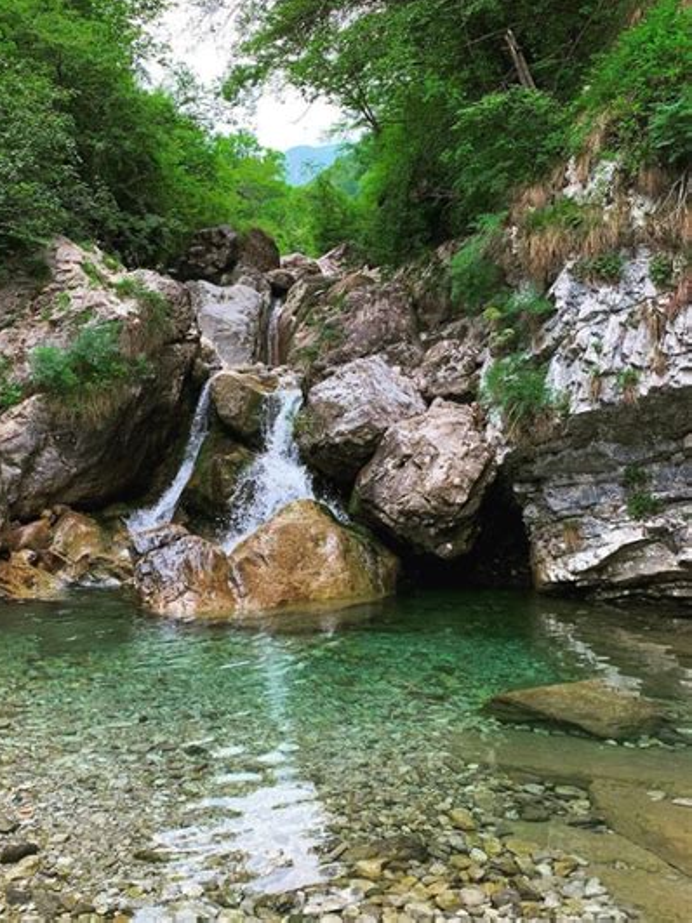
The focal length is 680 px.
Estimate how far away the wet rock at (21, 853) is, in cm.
347.0
